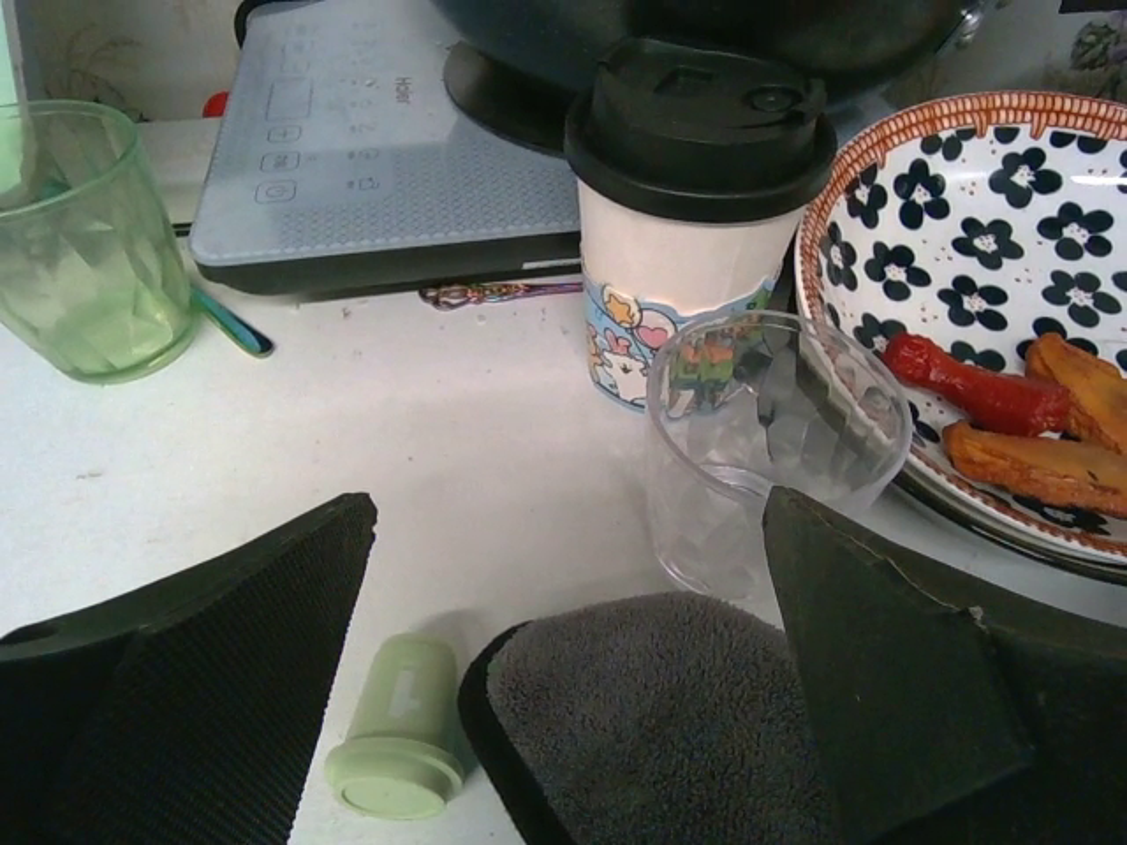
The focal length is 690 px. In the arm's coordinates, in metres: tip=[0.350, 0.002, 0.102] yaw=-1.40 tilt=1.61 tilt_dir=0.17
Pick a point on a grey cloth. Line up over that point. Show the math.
Grey cloth: pixel (652, 712)
Spot straight below the gripper: (549, 631)
Gap right in the picture ≈ 0.024 m
Gap up in the picture ≈ -0.029 m
Picture right, in the arm's axes = (cos(yaw), sin(yaw)) = (cos(-1.40), sin(-1.40)) = (0.170, -0.985)
Picture up, in the arm's axes = (-sin(yaw), cos(yaw)) = (0.985, 0.170)
Move = gap right × picture right + gap up × picture up = 0.024 × (0.170, -0.985) + (-0.029) × (0.985, 0.170) = (-0.024, -0.029) m
Target = tip + move = (0.350, 0.002) + (-0.024, -0.029) = (0.326, -0.027) m
Length of the move = √((-0.024)² + (-0.029)²) = 0.038 m
Lined up already (within 0.02 m)? 0.038 ≥ 0.02, so no
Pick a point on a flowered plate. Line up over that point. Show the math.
Flowered plate: pixel (964, 227)
Spot straight below the gripper: (549, 631)
Gap right in the picture ≈ 0.175 m
Gap up in the picture ≈ 0.172 m
Picture right, in the arm's axes = (cos(yaw), sin(yaw)) = (cos(-1.40), sin(-1.40)) = (0.170, -0.985)
Picture up, in the arm's axes = (-sin(yaw), cos(yaw)) = (0.985, 0.170)
Move = gap right × picture right + gap up × picture up = 0.175 × (0.170, -0.985) + 0.172 × (0.985, 0.170) = (0.199, -0.143) m
Target = tip + move = (0.350, 0.002) + (0.199, -0.143) = (0.549, -0.141) m
Length of the move = √(0.199² + (-0.143)²) = 0.245 m
Lined up already (within 0.02 m)? 0.245 ≥ 0.02, so no
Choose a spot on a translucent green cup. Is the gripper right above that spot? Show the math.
Translucent green cup: pixel (95, 289)
Spot straight below the gripper: (549, 631)
Gap right in the picture ≈ -0.171 m
Gap up in the picture ≈ 0.123 m
Picture right, in the arm's axes = (cos(yaw), sin(yaw)) = (cos(-1.40), sin(-1.40)) = (0.170, -0.985)
Picture up, in the arm's axes = (-sin(yaw), cos(yaw)) = (0.985, 0.170)
Move = gap right × picture right + gap up × picture up = -0.171 × (0.170, -0.985) + 0.123 × (0.985, 0.170) = (0.092, 0.189) m
Target = tip + move = (0.350, 0.002) + (0.092, 0.189) = (0.442, 0.191) m
Length of the move = √(0.092² + 0.189²) = 0.210 m
Lined up (within 0.02 m)? 0.210 ≥ 0.02, so no
